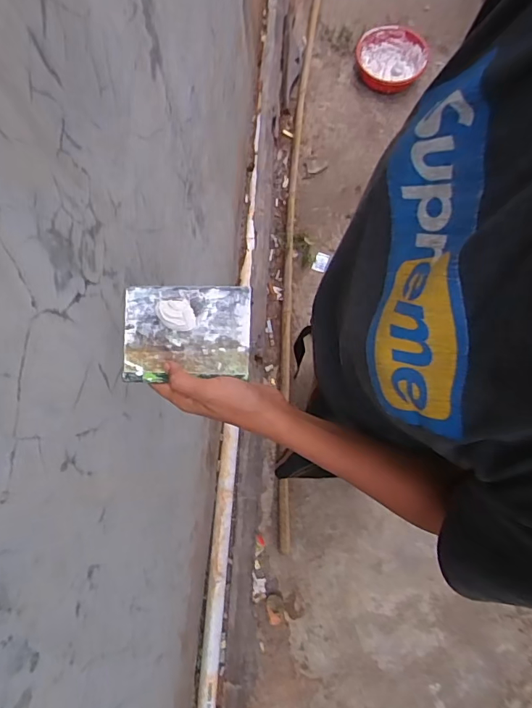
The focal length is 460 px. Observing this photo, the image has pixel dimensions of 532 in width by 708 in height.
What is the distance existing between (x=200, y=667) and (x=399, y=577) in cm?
58.2

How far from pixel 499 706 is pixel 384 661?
0.320 meters

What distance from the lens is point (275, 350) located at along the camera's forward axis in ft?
4.870

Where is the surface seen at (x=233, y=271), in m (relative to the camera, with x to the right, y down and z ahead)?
(-0.093, -0.239, 1.335)

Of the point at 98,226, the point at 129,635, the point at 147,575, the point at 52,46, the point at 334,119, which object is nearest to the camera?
the point at 52,46

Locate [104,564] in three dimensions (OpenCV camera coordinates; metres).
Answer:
(-0.191, 0.249, 0.549)

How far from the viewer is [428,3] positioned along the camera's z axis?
1.943 metres

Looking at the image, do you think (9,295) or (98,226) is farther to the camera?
(98,226)

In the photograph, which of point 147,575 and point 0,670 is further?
point 147,575

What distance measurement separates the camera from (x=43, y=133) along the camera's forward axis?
37.0 centimetres

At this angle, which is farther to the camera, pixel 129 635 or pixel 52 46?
pixel 129 635

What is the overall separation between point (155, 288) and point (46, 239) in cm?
9.9

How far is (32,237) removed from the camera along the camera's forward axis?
362mm

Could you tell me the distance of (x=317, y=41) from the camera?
6.138 feet

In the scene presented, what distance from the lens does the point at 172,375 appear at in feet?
1.353

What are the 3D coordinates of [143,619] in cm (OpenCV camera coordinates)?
(-18.9, 41.1, 71.9)

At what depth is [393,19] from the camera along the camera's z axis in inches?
76.98

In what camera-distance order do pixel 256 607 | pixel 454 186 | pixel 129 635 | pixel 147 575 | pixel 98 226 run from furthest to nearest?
pixel 256 607 > pixel 147 575 > pixel 129 635 > pixel 98 226 > pixel 454 186

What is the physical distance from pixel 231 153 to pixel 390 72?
2.395ft

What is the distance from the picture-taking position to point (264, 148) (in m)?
1.684

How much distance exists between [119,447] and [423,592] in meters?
1.094

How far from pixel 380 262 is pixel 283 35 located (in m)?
1.922

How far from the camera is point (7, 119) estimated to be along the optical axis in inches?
12.76
